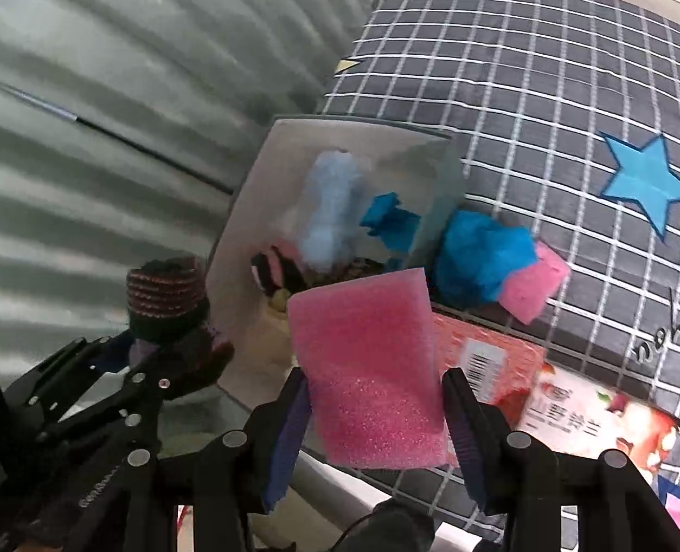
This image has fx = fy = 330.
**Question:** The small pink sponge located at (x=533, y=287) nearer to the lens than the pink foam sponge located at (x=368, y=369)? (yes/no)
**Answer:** No

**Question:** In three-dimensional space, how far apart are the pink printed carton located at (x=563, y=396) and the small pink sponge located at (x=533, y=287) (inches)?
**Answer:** The distance is about 4.0 in.

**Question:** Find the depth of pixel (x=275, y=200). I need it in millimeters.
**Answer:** Roughly 385 mm from the viewpoint.

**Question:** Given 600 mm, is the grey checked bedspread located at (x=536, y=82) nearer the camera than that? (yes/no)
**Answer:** Yes

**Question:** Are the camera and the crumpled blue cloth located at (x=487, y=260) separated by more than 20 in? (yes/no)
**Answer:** No

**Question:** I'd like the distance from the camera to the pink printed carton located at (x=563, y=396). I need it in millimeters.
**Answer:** Estimated at 196 mm.

